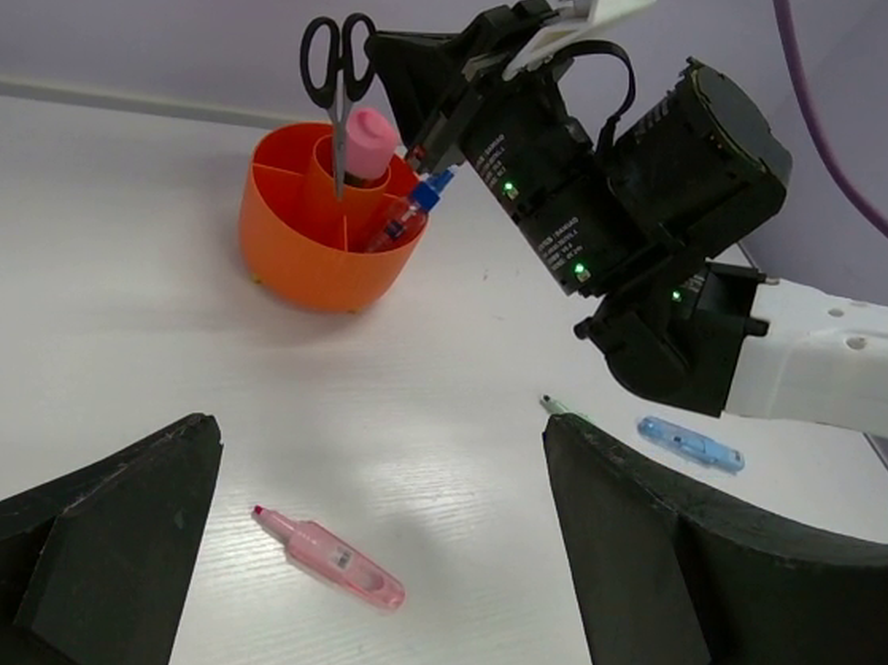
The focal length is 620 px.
Question: whats the distance gripper tips -> the scissors seen at (339, 64)
Answer: The straight-line distance between the gripper tips and the scissors seen at (339, 64) is 311 mm.

Question: Is the pen seen at (409, 215) still farther away than 140 mm along the line the tool tip is pointing?
Answer: yes

Question: Left of the end effector or right of it, where's the pen seen at (409, 215)?
Answer: With the gripper as reference, the pen seen at (409, 215) sits to the right.

